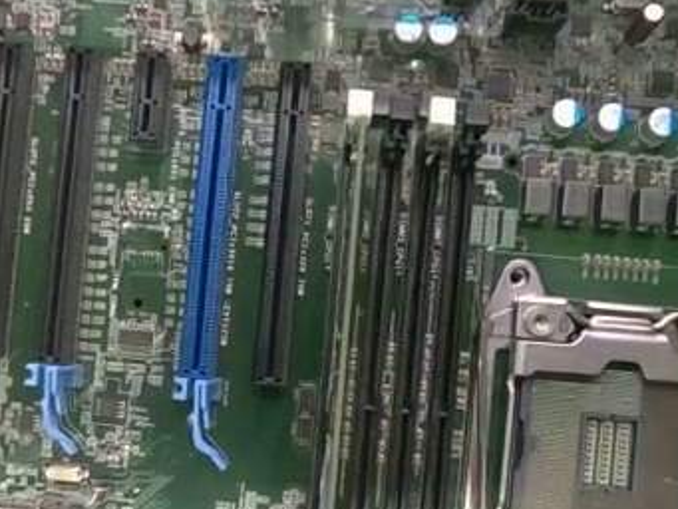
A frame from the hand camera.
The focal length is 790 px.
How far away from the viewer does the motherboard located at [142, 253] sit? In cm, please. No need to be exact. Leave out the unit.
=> 23
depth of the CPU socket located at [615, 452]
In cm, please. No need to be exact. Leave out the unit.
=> 22
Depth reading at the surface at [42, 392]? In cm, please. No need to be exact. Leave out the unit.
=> 22
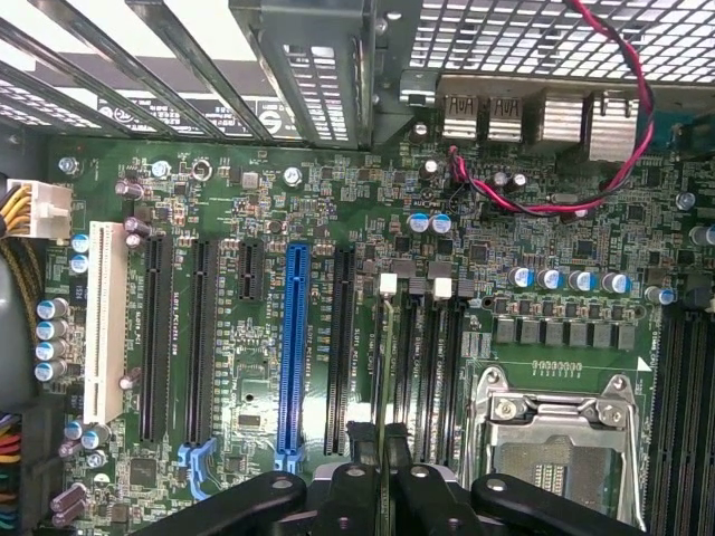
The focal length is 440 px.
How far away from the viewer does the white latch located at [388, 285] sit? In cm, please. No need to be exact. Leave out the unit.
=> 18
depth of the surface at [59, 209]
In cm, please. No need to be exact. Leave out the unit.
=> 19
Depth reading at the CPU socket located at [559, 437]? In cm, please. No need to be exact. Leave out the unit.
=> 19
